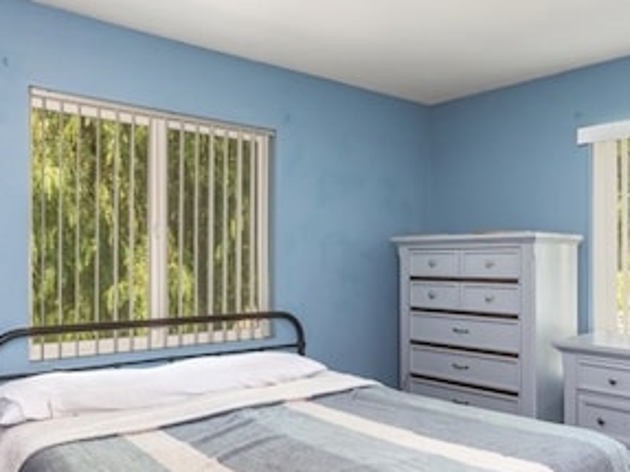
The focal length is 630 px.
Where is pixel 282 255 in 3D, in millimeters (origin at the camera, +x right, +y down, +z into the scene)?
(-166, 125, 3923)

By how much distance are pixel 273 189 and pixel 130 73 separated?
3.17 ft

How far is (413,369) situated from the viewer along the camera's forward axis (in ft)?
13.3

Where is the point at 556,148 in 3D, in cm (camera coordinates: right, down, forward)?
(152, -55, 378)

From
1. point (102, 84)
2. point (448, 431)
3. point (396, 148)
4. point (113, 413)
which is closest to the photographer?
point (448, 431)

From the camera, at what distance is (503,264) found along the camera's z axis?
3.46 metres

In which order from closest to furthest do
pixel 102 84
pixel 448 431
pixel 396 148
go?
pixel 448 431 < pixel 102 84 < pixel 396 148

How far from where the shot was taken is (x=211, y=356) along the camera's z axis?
3.44 metres

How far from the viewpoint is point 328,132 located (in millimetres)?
4169

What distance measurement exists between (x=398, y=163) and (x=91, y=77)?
203 centimetres

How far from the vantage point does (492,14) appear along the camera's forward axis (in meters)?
2.94

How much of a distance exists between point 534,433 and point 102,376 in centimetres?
180

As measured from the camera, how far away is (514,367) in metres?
3.40

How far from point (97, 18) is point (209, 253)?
4.18 ft

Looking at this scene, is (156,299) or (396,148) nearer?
(156,299)

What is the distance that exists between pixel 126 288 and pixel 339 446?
168cm

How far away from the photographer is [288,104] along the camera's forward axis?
4007 mm

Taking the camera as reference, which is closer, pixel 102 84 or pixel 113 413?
pixel 113 413

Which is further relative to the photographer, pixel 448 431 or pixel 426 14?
pixel 426 14

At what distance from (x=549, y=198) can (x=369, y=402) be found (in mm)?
1895

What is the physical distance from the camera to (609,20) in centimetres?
291

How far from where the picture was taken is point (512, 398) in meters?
3.41

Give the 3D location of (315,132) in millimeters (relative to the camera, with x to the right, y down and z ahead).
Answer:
(32, -644, 4109)
